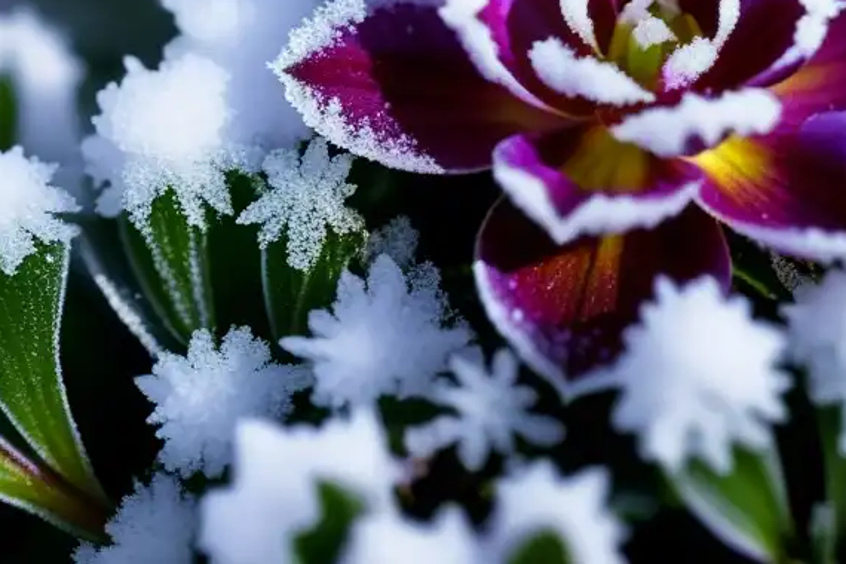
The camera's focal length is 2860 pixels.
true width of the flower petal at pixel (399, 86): 1 cm
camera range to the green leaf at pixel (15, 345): 18 cm
